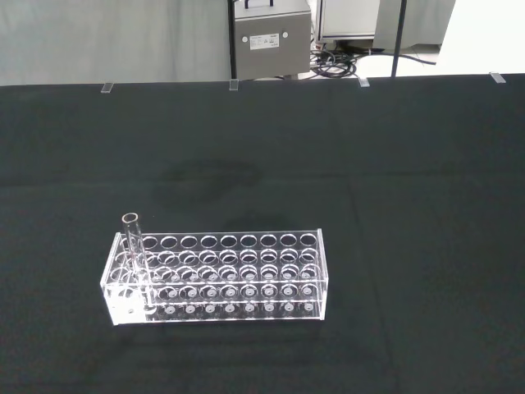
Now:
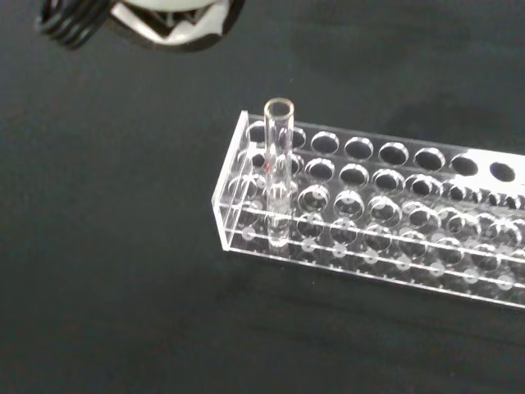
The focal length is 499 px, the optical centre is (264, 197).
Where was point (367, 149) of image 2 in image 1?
[194, 241]
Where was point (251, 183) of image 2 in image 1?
[126, 272]
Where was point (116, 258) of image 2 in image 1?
[39, 344]
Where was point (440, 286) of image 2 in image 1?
[253, 316]
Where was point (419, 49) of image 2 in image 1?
[234, 187]
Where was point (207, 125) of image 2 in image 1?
[98, 252]
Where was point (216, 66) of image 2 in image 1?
[101, 216]
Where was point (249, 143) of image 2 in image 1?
[123, 249]
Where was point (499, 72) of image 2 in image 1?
[282, 193]
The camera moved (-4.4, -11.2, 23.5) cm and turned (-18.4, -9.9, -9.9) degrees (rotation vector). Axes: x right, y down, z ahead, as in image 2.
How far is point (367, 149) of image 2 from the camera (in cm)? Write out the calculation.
Match in image 1: (194, 241)
Lens distortion: small
Without the rotation = (194, 241) rotated by (18.4, 9.9, 9.9) degrees = (288, 74)
Shift in x = 288 - 367 = -79 px
Pixels from centre = 288 - 264 = 24 px
Depth = (focal length · move right - pixels from centre · move ahead) / shift = (499 · (-4.4) - 24 · 23.5) / (-79) = (-2195.6 - 564) / (-79) = -2759.6 / (-79) = 34.9 cm
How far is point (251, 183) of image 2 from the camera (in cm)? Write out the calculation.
Match in image 1: (126, 272)
Lens distortion: small
Without the rotation = (126, 272) rotated by (18.4, 9.9, 9.9) degrees = (218, 94)
Shift in y = 94 - 183 = -89 px
Pixels from centre = 94 - 197 = -103 px
Depth = (focal length · move down - pixels from centre · move ahead) / shift = (499 · (-11.2) - (-103) · 23.5) / (-89) = (-5588.8 - (-2420.5)) / (-89) = -3168.3 / (-89) = 35.6 cm
